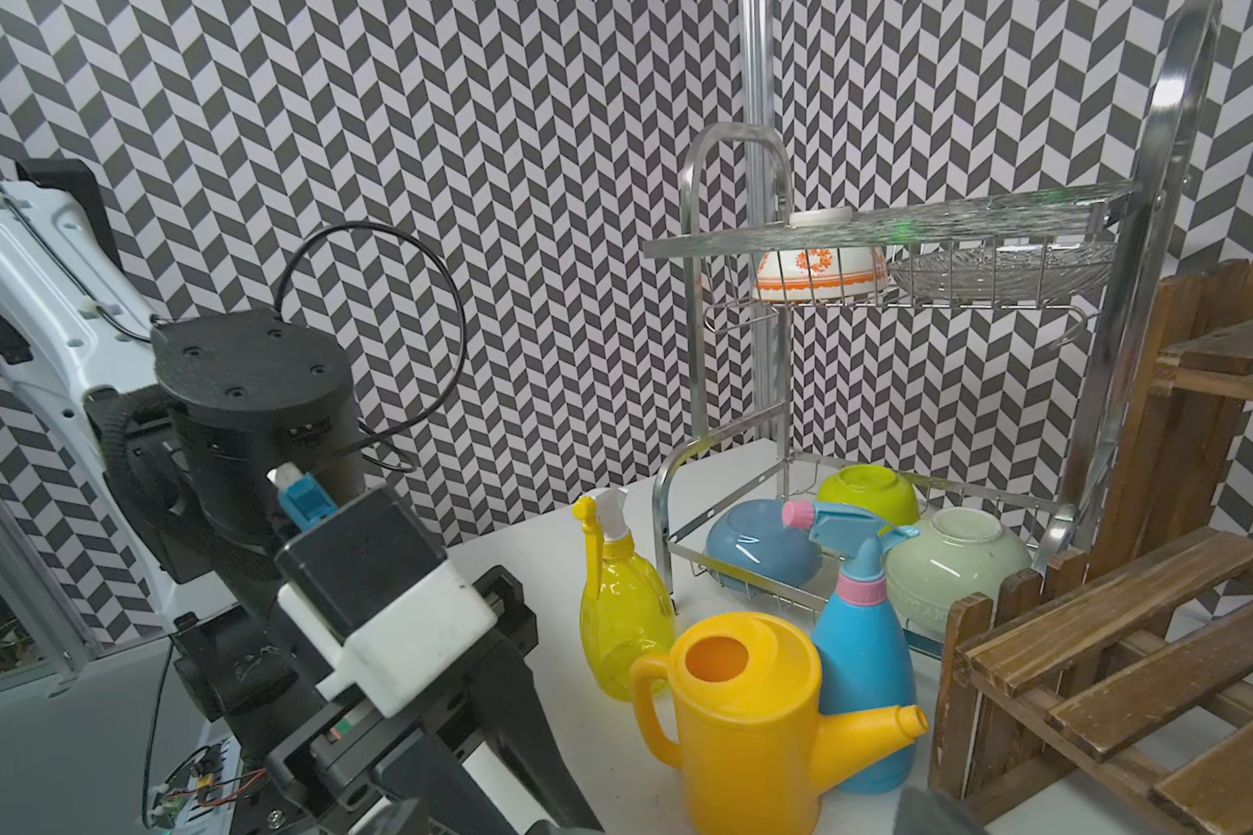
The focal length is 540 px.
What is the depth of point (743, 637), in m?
0.35
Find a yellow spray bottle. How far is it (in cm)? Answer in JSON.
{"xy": [622, 620], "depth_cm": 44.9}
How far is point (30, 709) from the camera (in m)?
0.56
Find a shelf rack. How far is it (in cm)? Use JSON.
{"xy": [1133, 604], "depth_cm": 29.4}
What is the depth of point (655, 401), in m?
0.90
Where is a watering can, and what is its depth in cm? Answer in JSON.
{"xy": [748, 739], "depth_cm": 30.8}
